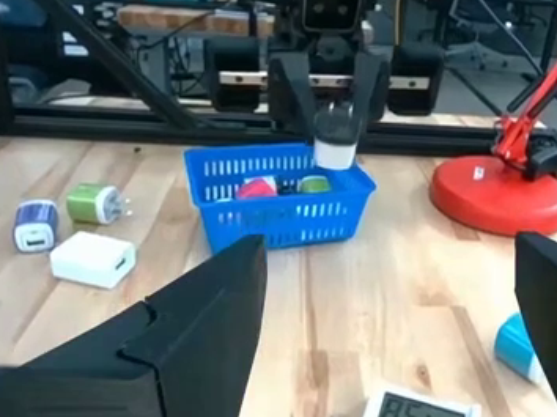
The left-right offset of the blue basket @ (298, 217) with respect to the end effector is 0.057 m left.
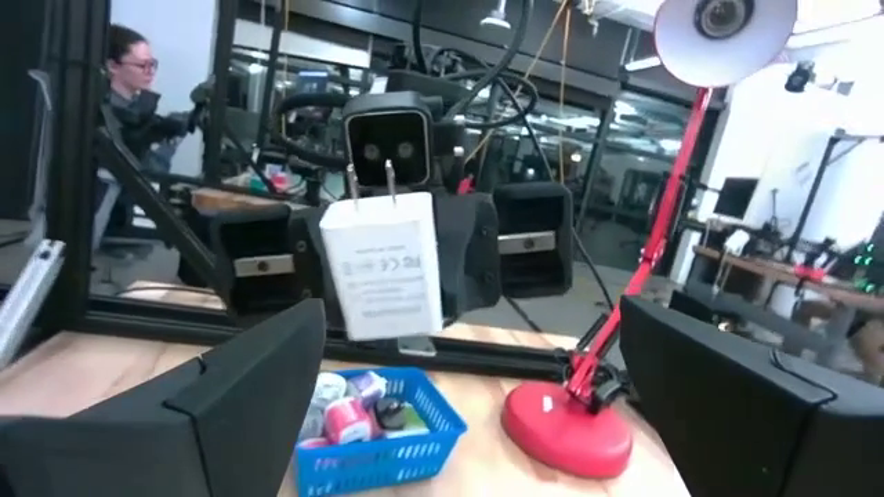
The left-right offset of the charger @ (379, 228) with respect to the end effector is 0.030 m left.
